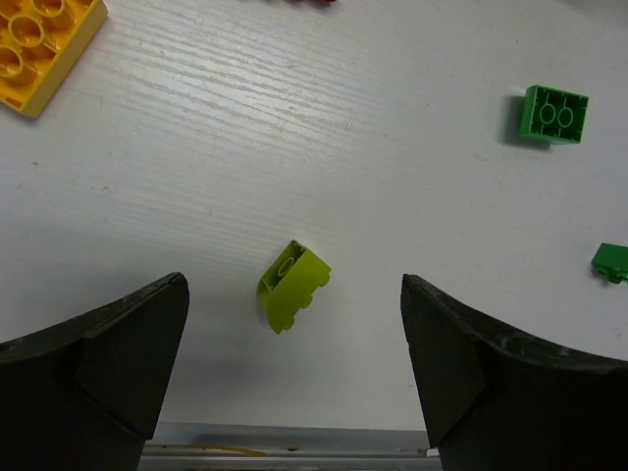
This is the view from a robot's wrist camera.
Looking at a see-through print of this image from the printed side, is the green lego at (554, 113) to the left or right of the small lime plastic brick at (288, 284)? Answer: right
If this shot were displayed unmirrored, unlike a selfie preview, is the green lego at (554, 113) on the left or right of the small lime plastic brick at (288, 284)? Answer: right
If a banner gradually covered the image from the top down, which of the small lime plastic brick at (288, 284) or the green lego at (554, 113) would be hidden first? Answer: the green lego
